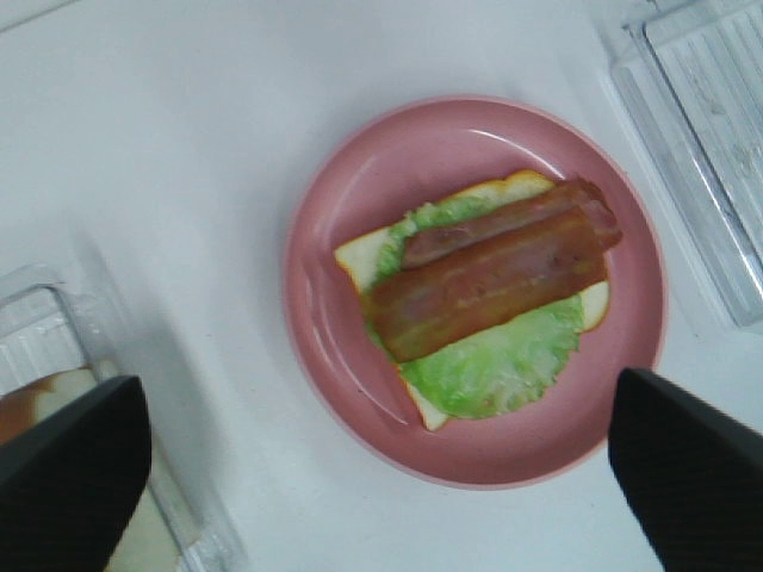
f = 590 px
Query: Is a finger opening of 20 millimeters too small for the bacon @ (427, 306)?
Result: yes
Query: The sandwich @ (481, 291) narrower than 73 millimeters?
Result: no
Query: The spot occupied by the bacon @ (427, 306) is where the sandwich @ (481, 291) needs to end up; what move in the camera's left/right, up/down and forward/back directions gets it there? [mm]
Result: left by 28 millimeters, then down by 8 millimeters, then back by 3 millimeters
